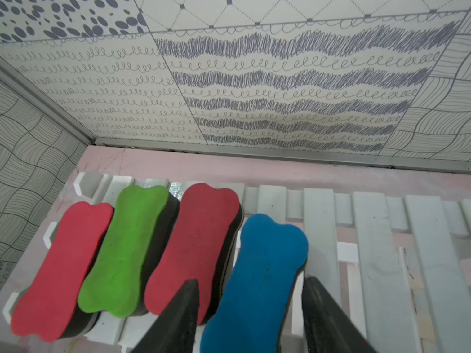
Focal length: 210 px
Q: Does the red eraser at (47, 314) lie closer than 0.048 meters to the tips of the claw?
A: No
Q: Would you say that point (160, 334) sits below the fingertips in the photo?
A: Yes
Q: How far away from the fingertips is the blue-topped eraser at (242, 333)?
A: Approximately 0.019 meters
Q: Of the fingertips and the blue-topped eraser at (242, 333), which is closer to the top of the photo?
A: The fingertips
